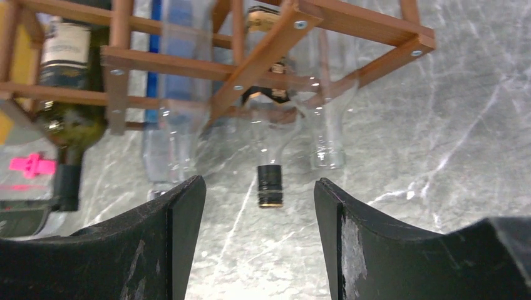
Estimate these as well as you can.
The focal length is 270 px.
Estimate from the photo: is the wine rack at pixel <330, 15> within 30cm of the gripper's fingertips in a straight line?
[1] No [2] Yes
2
Using the wine rack at pixel <330, 15> as the baseline, is the dark green wine bottle at pixel <72, 123> farther from the camera or closer to it?
[1] farther [2] closer
1
Along the horizontal axis, is the gripper to the left of the dark green wine bottle at pixel <72, 123>?
[1] No [2] Yes
1
The dark green wine bottle at pixel <72, 123> stays where it is. Does the wine rack at pixel <330, 15> need to move up or down in the image to get there?
[1] down [2] up
1
